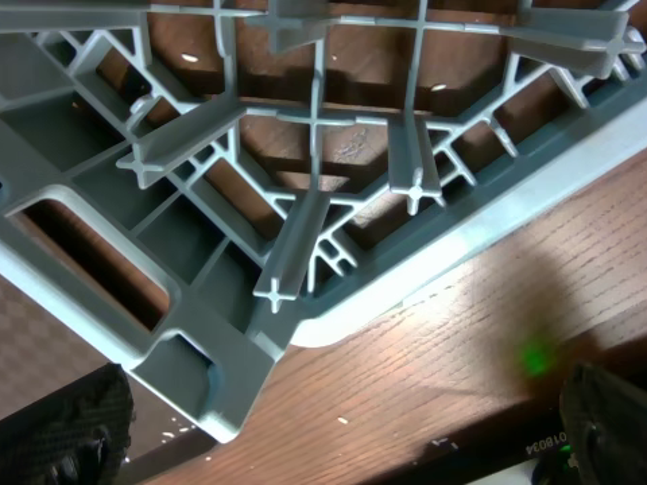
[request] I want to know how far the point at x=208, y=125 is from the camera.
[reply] 0.15 meters
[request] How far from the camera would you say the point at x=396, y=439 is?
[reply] 0.30 meters
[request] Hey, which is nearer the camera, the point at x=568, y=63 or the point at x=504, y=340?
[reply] the point at x=568, y=63
